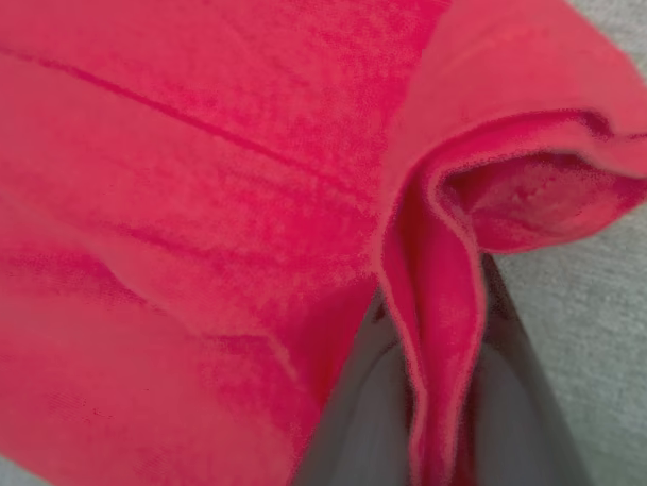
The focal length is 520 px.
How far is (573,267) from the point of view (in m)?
0.090

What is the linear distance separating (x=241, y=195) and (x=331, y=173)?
0.069 feet

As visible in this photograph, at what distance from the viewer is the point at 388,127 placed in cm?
9.8

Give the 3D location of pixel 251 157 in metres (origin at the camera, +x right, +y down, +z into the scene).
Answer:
(-0.015, -0.018, 0.114)

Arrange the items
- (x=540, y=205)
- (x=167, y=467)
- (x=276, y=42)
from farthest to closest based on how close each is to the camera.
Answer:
1. (x=167, y=467)
2. (x=276, y=42)
3. (x=540, y=205)

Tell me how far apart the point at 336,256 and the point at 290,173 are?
20 mm

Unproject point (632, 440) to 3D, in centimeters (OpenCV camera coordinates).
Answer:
(5.5, 3.6, 8.9)

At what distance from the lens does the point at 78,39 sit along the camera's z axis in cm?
13.3

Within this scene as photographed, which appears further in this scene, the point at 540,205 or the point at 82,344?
the point at 82,344

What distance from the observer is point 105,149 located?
0.428ft

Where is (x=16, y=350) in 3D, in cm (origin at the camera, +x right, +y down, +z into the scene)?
(-8.1, 2.8, 15.8)

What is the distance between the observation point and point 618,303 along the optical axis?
8.7 centimetres

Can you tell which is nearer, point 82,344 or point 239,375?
point 239,375

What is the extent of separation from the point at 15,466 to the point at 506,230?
6.02 inches

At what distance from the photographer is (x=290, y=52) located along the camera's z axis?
10.9 cm

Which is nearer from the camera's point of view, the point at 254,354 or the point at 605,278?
the point at 605,278

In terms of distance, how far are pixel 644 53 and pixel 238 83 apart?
3.20 inches

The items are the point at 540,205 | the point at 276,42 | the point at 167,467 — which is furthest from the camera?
the point at 167,467

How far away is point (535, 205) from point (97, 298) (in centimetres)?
11.0

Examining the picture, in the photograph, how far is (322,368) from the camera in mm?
110

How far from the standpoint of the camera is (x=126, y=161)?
12.8 cm

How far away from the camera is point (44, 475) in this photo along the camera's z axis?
15.6 centimetres

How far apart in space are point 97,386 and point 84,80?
3.00 inches
